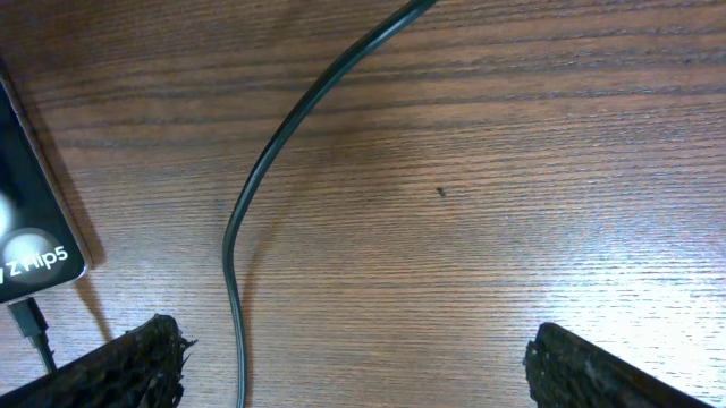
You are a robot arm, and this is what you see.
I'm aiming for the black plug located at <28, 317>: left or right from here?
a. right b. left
b.
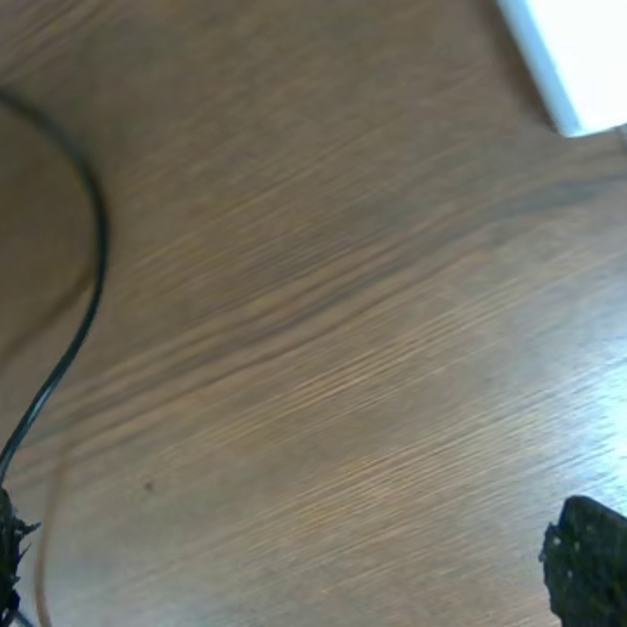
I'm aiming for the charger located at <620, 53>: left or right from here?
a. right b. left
a.
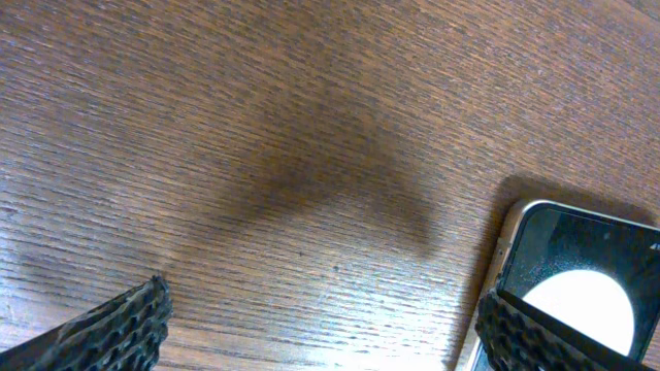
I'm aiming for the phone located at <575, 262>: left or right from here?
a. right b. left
a.
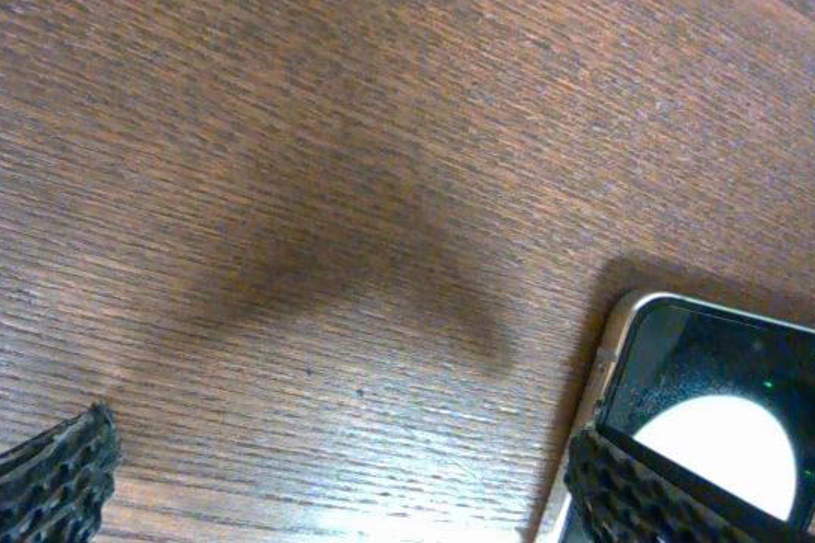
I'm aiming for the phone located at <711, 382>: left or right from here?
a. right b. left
a.
